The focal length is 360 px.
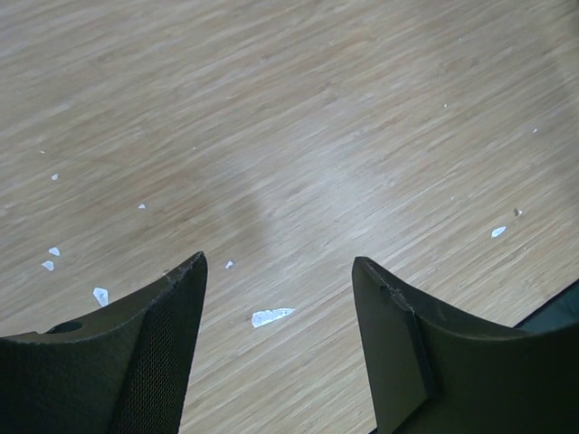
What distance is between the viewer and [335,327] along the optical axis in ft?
0.984

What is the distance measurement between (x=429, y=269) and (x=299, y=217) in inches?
5.15

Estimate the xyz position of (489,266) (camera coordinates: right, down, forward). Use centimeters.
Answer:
(19.0, 4.5, 33.6)

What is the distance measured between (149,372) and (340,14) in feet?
0.967

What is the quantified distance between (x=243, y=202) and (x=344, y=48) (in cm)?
15.0

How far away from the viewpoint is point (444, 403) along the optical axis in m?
0.068

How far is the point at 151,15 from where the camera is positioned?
251 millimetres

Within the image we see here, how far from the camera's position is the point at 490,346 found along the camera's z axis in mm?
52

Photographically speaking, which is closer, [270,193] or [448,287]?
[270,193]

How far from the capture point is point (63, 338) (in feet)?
0.212

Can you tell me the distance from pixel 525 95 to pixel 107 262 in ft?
1.289

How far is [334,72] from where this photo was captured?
287mm

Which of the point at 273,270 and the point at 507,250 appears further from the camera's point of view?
the point at 507,250

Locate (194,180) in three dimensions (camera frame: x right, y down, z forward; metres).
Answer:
(-0.072, -0.029, 0.265)

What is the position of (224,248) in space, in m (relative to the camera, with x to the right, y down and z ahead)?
(-0.050, 0.022, 0.273)

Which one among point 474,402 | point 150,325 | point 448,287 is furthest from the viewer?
point 448,287

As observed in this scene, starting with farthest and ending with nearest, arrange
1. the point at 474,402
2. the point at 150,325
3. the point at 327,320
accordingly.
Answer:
the point at 327,320 > the point at 150,325 > the point at 474,402

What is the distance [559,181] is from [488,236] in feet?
0.323

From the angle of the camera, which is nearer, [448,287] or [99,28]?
[99,28]

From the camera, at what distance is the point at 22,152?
23.6 centimetres

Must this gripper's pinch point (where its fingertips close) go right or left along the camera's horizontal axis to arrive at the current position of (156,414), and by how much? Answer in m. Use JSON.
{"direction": "left", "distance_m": 0.031}

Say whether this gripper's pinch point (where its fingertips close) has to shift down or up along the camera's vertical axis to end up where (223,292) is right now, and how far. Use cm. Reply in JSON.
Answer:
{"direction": "down", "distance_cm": 3.9}

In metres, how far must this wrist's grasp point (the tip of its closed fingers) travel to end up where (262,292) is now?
0.141

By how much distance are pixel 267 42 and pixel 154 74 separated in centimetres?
8.8

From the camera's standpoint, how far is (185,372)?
0.116 m

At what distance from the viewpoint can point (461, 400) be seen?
6.3 cm

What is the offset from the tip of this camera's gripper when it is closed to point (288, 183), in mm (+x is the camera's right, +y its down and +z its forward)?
(2, -46, 133)
